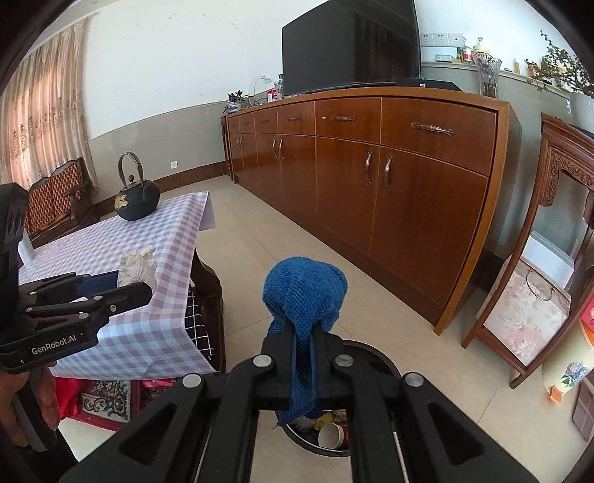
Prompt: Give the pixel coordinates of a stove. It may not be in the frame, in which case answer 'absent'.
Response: absent

Prompt: Where in the image do you see the limp blue knitted cloth, and how far from the camera (in metres)? It may not be in the frame, in which case answer 'absent'.
Response: column 304, row 294, 0.102 metres

Prompt: What's the range from the camera to the point at column 398, row 346? Tell me briefly.
Response: About 0.667 metres.

Prompt: What distance is the point at column 134, row 323 from the camera at? Tell me briefly.
Response: The point at column 134, row 323 sits about 0.223 metres away.

